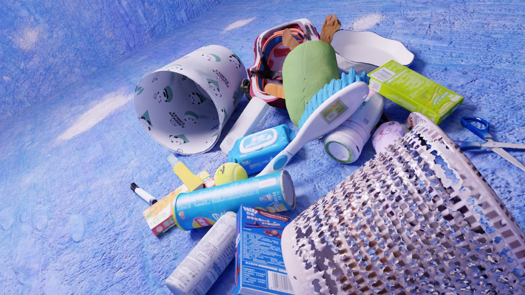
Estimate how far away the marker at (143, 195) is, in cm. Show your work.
Edge pixels: (130, 184), (155, 203)
True size across the line of sight ~ 7.1 cm
Size in pixels = sqrt((155 - 130)**2 + (203 - 184)**2) = 31 px
Focal length ~ 380 px
Depth = focal length * true size / size in pixels = 380 * 7.1 / 31 = 87.0 cm
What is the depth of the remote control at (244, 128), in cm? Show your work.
Edge pixels: (263, 100), (225, 154)
True size across the line of sight ~ 15.1 cm
Size in pixels = sqrt((263 - 225)**2 + (154 - 100)**2) = 66 px
Depth = focal length * true size / size in pixels = 380 * 15.1 / 66 = 86.9 cm
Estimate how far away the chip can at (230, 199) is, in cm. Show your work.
Edge pixels: (173, 215), (294, 188)
True size across the line of sight ~ 21.8 cm
Size in pixels = sqrt((294 - 173)**2 + (215 - 188)**2) = 124 px
Depth = focal length * true size / size in pixels = 380 * 21.8 / 124 = 66.8 cm
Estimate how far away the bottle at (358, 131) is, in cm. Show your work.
Edge pixels: (384, 98), (329, 156)
True size across the line of sight ~ 15.2 cm
Size in pixels = sqrt((384 - 329)**2 + (156 - 98)**2) = 80 px
Depth = focal length * true size / size in pixels = 380 * 15.2 / 80 = 72.2 cm
